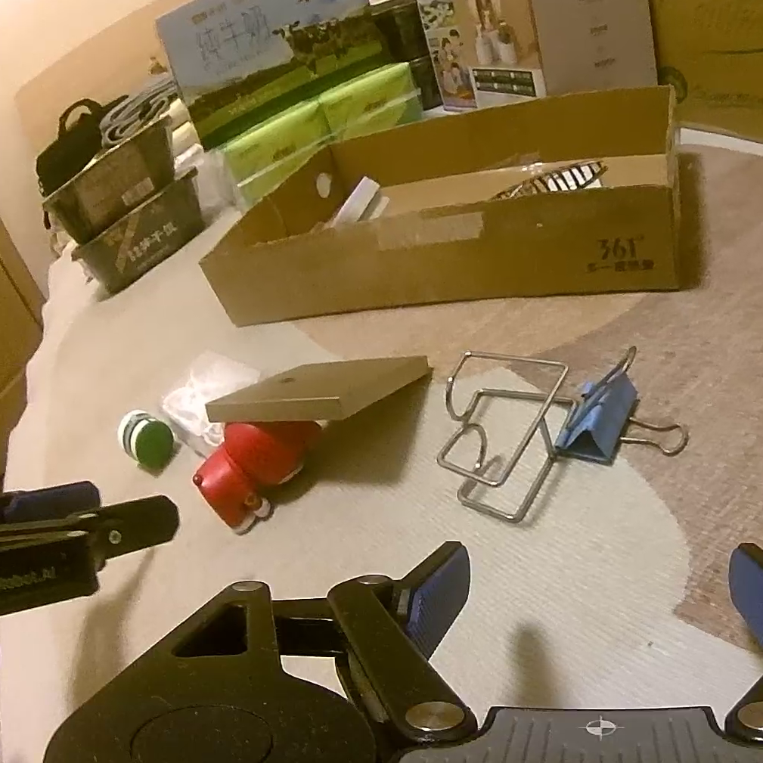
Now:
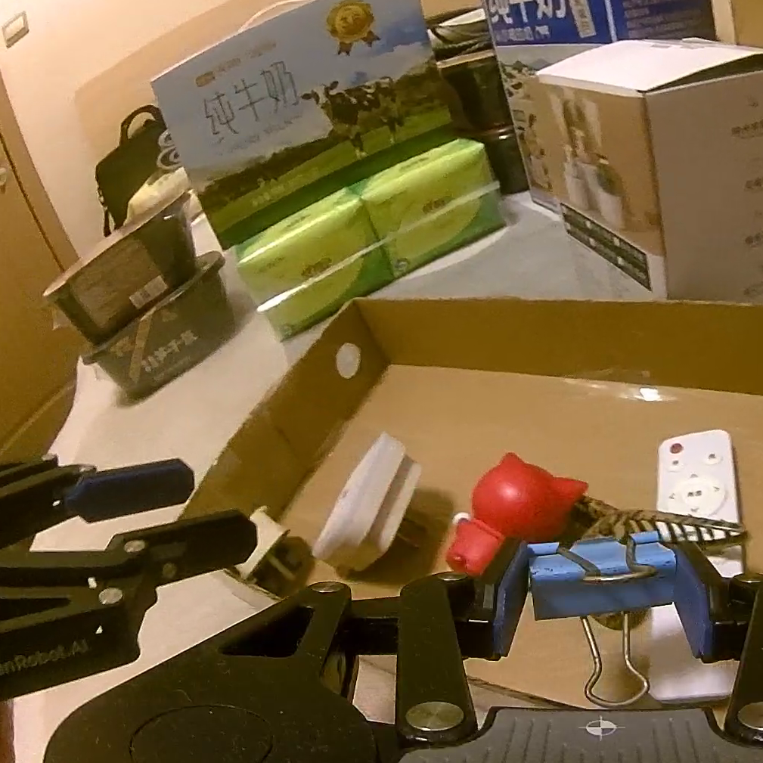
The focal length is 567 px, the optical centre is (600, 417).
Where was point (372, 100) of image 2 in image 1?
[324, 35]
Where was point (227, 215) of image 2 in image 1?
[210, 122]
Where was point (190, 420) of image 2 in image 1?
[179, 275]
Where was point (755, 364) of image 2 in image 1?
[608, 133]
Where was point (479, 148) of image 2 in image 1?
[404, 66]
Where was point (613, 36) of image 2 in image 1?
out of view
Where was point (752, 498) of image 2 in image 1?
hidden
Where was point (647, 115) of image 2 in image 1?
out of view
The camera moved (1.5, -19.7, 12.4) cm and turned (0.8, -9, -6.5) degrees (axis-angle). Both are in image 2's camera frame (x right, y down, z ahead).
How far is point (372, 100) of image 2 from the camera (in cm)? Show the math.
Same point in image 1: (324, 35)
Lens distortion: too large to triangulate
Depth: about 44.8 cm
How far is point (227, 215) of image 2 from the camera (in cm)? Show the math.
Same point in image 1: (210, 122)
Lens distortion: too large to triangulate
Depth: about 42.9 cm
